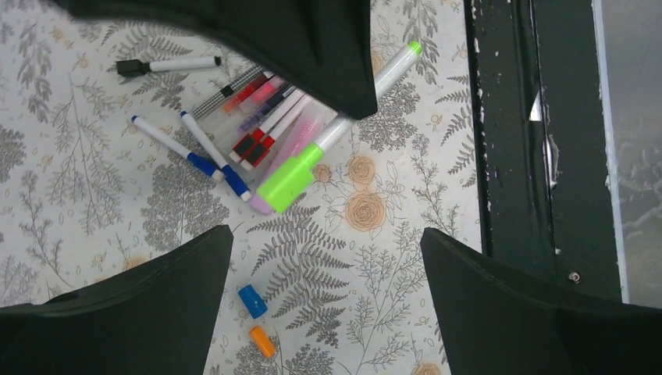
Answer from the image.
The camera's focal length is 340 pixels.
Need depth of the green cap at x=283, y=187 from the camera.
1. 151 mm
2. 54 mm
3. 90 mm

1

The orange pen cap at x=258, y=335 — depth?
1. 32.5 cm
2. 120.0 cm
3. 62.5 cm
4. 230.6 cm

1

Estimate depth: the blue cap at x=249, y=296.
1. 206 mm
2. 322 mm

2

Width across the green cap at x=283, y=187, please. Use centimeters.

1.5 cm

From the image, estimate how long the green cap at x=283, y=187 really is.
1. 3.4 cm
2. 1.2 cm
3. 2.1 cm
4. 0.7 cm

1

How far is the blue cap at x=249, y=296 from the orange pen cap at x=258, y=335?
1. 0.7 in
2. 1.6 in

2

